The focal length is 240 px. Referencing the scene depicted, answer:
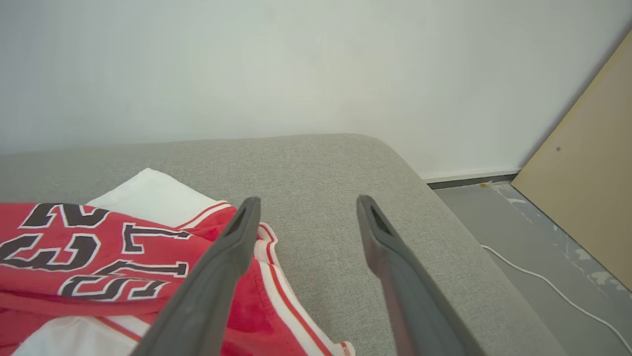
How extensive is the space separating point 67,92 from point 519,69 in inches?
41.44

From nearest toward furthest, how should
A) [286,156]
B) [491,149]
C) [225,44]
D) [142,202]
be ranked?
[142,202]
[286,156]
[225,44]
[491,149]

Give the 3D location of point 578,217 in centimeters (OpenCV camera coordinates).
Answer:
(90.1, 7.3, 78.0)

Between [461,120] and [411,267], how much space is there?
78.6 centimetres

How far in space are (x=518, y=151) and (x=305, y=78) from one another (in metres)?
0.862

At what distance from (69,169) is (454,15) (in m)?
0.736

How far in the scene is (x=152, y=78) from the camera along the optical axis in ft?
1.453

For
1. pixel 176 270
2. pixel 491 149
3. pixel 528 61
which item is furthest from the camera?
pixel 491 149

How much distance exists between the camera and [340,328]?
7.99 inches

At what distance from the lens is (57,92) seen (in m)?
0.412

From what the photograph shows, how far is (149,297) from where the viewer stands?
164mm

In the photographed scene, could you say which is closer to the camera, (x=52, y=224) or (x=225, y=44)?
(x=52, y=224)

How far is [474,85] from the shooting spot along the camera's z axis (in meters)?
0.634

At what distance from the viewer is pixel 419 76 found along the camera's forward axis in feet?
1.896

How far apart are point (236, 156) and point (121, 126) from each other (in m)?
0.314

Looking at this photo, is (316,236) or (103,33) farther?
(103,33)

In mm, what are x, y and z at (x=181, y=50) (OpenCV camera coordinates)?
(-245, -264, 428)

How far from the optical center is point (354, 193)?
0.329 metres

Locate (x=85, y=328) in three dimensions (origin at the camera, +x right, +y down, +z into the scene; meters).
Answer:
(-0.154, 0.088, 0.151)

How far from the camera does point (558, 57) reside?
0.643 meters

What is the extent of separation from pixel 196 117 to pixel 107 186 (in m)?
0.281

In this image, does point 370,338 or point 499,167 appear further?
point 499,167

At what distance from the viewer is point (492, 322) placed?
228 millimetres
